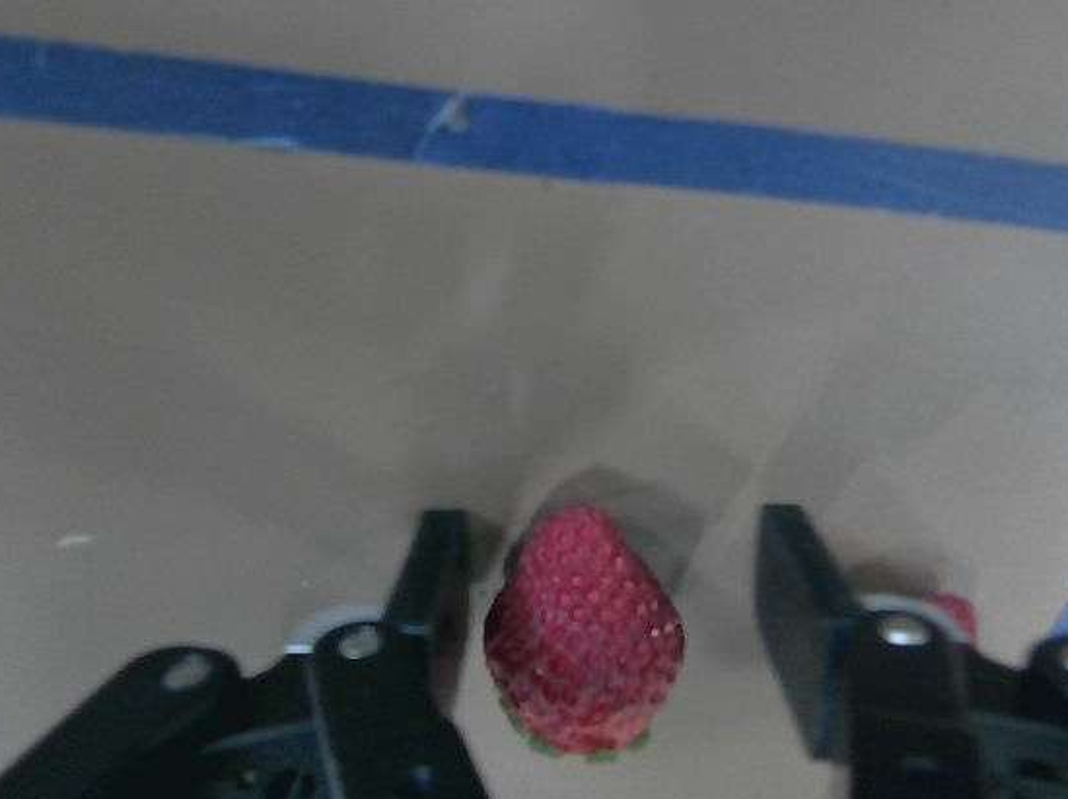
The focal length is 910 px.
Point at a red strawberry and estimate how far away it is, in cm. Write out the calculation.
Location: (582, 628)
Edges: (535, 734), (631, 552)
Apparent size = √((631 − 535)² + (734 − 552)²) = 206 px
Actual size ≈ 3.1 cm
Distance = focal length × actual size ÷ apparent size = 910 × 3.1 ÷ 206 = 13.7 cm
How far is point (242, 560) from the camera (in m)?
0.146
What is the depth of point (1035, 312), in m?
0.139
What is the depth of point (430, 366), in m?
0.130
